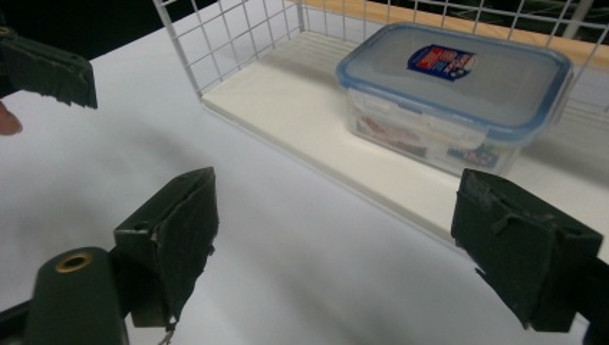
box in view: yes
